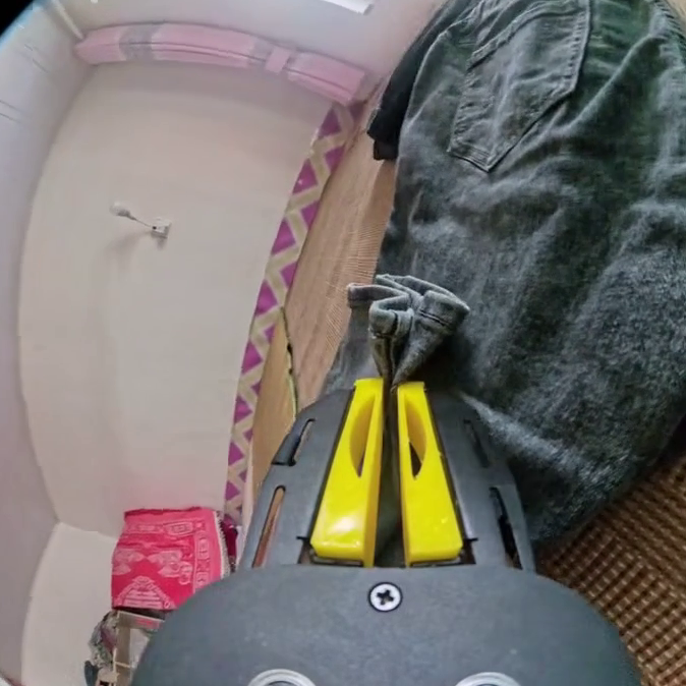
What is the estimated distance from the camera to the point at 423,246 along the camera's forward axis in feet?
1.341

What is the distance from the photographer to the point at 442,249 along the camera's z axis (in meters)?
0.367

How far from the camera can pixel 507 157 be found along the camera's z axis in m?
0.263

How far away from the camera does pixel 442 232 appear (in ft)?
1.232

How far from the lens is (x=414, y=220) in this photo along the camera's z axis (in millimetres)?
446

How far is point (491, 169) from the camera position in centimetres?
29.1
